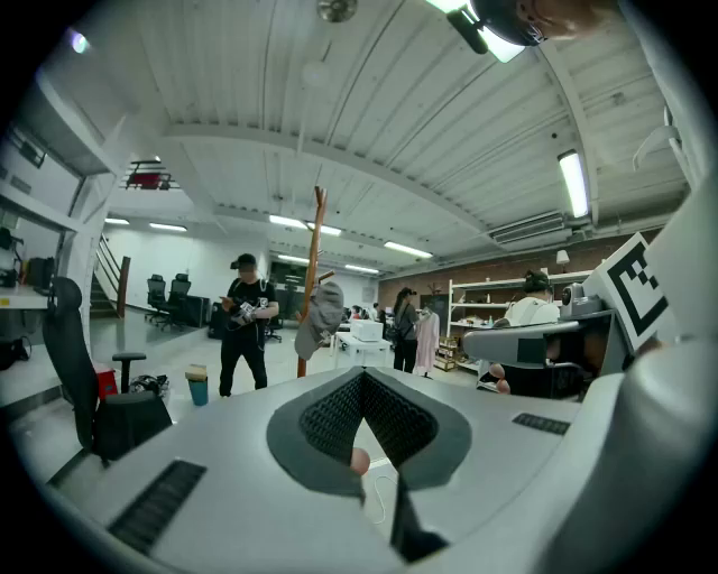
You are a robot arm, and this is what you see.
Query: Find the coat stand. Give the pixel, then the depth in cm.
Result: column 314, row 259, 63 cm
